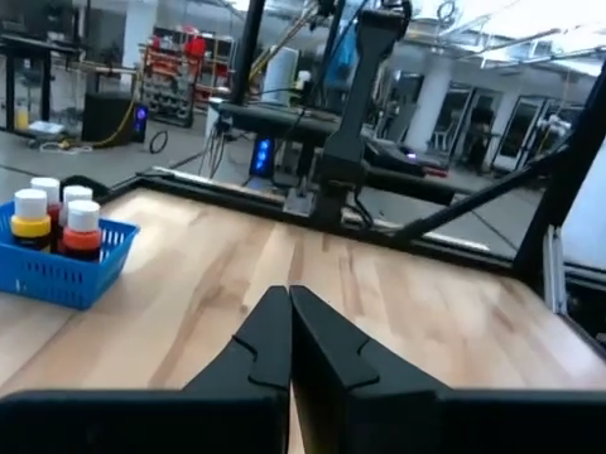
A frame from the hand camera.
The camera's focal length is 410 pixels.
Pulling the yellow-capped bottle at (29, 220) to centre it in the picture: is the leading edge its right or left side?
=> right
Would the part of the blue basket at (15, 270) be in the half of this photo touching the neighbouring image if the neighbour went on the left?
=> yes
